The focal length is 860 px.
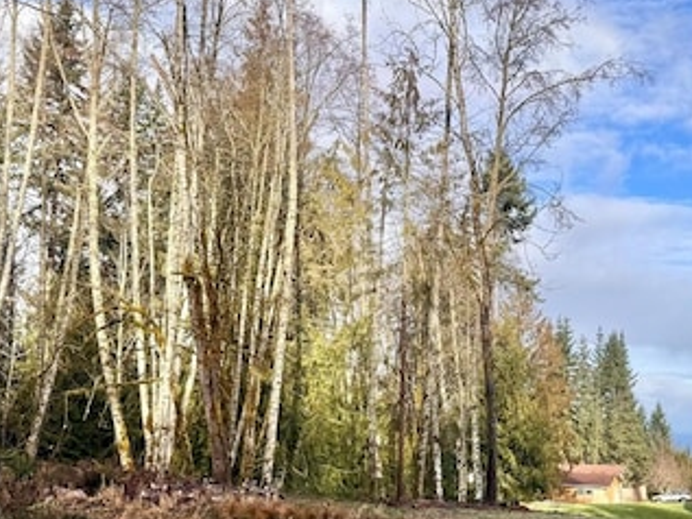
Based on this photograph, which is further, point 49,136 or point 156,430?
point 49,136

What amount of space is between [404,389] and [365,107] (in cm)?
550

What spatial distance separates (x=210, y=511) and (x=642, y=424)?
185 feet

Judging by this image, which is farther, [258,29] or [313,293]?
[313,293]

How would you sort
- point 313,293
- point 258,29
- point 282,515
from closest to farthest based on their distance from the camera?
point 282,515 < point 258,29 < point 313,293

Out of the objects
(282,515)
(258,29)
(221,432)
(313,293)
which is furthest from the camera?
(313,293)

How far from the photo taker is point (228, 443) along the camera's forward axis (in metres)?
15.8

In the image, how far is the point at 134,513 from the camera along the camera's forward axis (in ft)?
46.3

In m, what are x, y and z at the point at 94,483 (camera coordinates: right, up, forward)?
(-4.67, -4.22, 16.47)

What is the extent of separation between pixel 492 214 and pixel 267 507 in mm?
6736

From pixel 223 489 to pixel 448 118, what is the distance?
792 cm

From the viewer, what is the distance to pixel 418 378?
19955mm

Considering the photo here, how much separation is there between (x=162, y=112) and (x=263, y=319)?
4681mm

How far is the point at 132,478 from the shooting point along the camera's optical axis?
15.2 meters

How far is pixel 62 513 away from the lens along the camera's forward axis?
50.1 feet

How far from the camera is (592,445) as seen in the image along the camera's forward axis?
55.5 meters

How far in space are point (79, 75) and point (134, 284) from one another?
824 cm

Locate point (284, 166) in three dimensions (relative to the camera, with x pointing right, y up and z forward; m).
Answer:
(-1.25, 1.95, 18.88)

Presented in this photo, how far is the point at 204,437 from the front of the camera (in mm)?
19685

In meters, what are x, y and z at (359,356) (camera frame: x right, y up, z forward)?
(0.36, -2.47, 21.72)

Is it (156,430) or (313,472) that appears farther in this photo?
(313,472)

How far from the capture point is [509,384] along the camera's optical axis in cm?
2515

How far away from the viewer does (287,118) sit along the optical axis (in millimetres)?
17156
